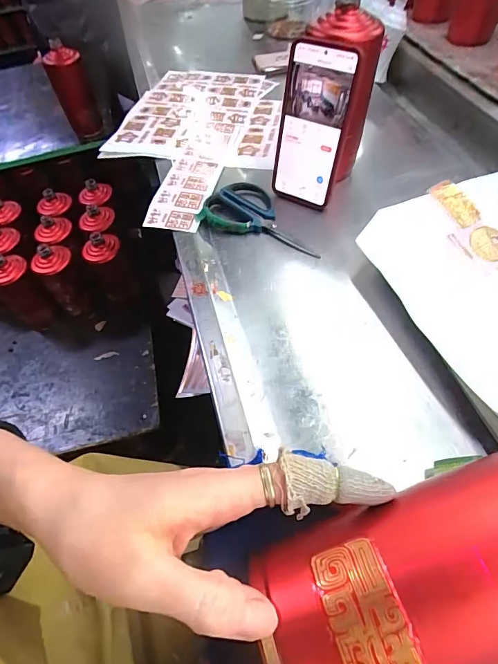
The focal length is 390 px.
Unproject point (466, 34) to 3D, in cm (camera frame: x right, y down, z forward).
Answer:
(40.2, -55.0, 72.8)

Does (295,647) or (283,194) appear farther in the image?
(283,194)

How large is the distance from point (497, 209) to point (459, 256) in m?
0.082

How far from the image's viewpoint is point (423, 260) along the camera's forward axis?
1.342ft

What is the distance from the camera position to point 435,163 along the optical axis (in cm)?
56.8

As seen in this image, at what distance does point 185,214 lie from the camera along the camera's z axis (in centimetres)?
49.7

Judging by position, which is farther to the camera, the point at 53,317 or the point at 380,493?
the point at 53,317

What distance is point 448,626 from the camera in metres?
0.163

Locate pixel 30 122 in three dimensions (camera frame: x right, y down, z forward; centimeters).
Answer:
(-62.8, -60.2, 113.4)

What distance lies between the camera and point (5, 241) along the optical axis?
84.4 centimetres

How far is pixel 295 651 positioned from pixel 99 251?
75.9 centimetres

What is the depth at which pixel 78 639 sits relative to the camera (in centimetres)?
28.4

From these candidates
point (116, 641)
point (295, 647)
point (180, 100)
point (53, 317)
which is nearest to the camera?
point (295, 647)

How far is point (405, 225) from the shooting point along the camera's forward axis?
428 millimetres

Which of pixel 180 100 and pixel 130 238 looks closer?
pixel 180 100

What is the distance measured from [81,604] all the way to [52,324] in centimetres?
69.5

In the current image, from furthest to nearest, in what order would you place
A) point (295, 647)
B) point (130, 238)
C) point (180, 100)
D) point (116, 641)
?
point (130, 238) > point (180, 100) > point (116, 641) > point (295, 647)

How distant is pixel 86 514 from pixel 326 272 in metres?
0.340

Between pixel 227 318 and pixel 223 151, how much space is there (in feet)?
1.048

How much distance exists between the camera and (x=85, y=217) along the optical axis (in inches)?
33.21

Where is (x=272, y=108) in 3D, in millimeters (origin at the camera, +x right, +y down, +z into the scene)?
(42, -388, 685)

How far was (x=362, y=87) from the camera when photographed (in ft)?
1.451

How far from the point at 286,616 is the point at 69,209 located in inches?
36.69
